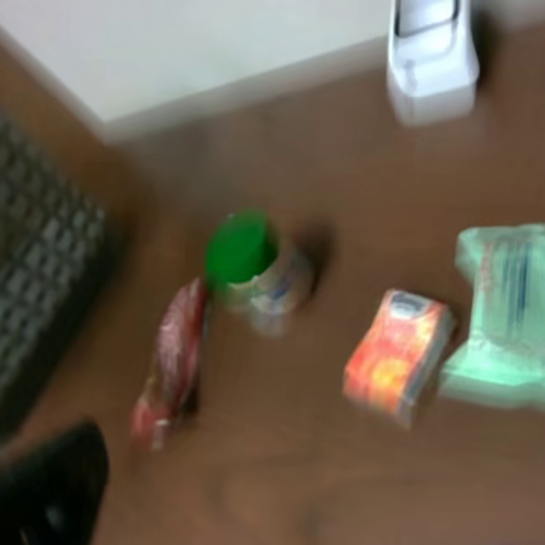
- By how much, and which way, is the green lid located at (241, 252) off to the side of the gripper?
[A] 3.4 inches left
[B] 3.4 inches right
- [A]
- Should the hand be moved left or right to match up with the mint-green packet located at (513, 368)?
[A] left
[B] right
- [B]
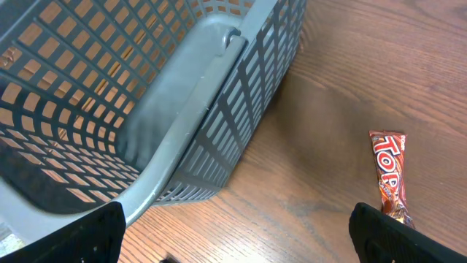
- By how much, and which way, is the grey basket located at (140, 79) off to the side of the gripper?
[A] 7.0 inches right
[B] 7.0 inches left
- [B]
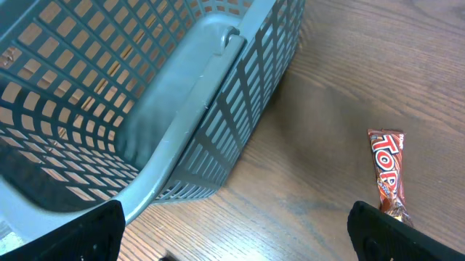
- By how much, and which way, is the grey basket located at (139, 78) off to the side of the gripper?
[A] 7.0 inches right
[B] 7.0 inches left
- [B]
